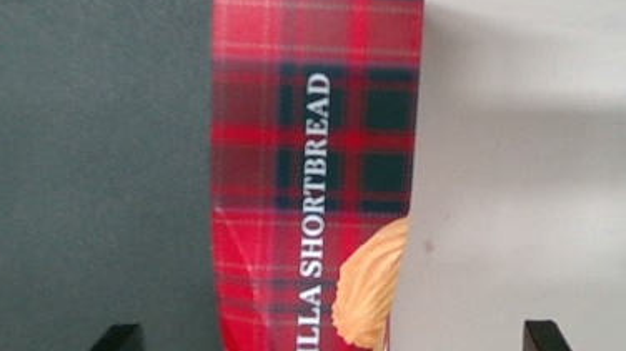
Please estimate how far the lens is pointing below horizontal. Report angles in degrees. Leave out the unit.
80
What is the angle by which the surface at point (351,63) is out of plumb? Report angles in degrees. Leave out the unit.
86
